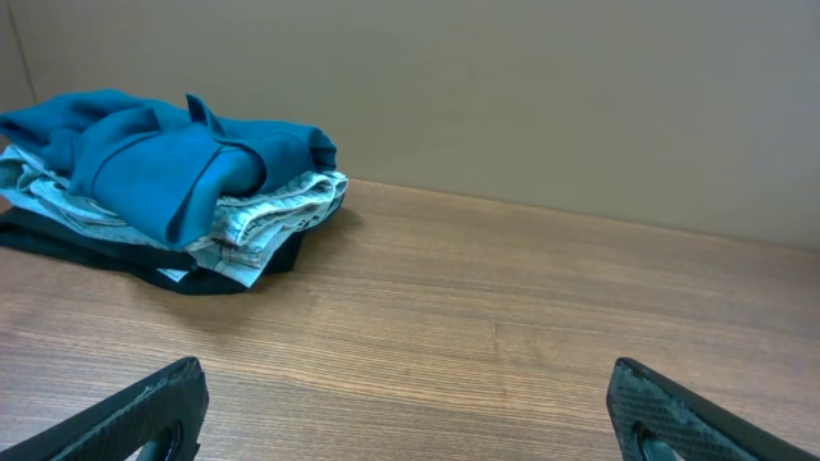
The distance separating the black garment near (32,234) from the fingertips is 17.5in.
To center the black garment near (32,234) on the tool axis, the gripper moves 13.5in to the left and 3.8in down.
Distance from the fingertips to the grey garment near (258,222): 11.2in.
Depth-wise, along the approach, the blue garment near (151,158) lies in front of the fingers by 9.3in.
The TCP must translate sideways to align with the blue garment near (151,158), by 7.8in to the left.
